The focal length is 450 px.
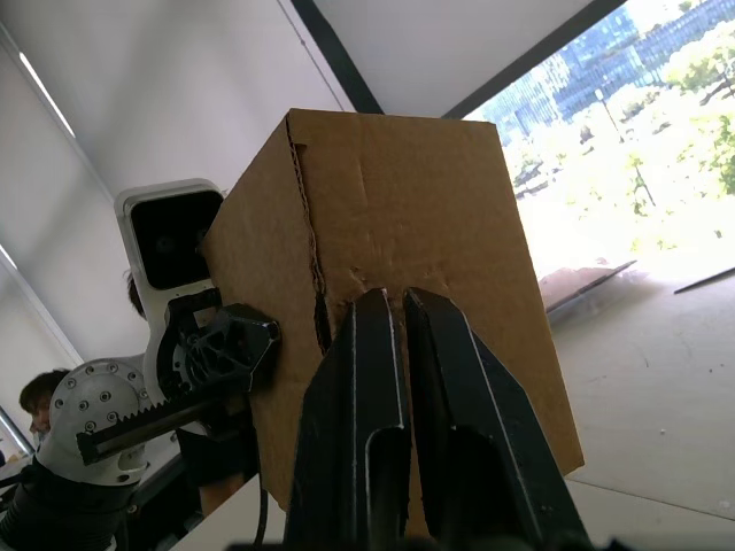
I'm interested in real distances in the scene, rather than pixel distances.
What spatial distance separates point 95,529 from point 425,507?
10.53 inches

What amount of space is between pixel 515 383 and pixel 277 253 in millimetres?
72

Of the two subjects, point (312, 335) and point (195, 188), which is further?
point (195, 188)

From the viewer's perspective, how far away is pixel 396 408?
0.207ft

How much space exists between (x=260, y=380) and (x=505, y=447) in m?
0.098

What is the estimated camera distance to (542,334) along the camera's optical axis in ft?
0.421

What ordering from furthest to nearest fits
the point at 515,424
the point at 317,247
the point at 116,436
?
the point at 116,436 > the point at 317,247 > the point at 515,424

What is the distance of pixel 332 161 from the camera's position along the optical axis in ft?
0.348

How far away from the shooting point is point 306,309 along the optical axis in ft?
0.353

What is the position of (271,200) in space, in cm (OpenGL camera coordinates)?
(-2.5, 1.9, -11.6)

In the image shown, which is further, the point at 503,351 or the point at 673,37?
the point at 673,37

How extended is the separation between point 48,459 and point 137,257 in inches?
5.59

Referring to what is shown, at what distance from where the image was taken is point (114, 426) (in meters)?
0.158

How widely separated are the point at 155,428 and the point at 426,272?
0.382ft

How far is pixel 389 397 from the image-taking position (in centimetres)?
6.4

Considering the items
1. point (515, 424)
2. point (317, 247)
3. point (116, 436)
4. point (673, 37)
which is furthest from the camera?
point (673, 37)

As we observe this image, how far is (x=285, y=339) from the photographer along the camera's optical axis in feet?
0.405

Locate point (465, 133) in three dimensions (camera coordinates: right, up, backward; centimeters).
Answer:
(2.8, 3.9, -12.8)

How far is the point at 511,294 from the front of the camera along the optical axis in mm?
126

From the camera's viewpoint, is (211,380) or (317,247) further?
(211,380)

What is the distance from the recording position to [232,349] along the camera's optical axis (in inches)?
5.74

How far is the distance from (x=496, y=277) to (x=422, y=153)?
4.0 centimetres

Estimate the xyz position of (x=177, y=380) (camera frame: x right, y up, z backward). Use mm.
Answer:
(-77, -44, -182)
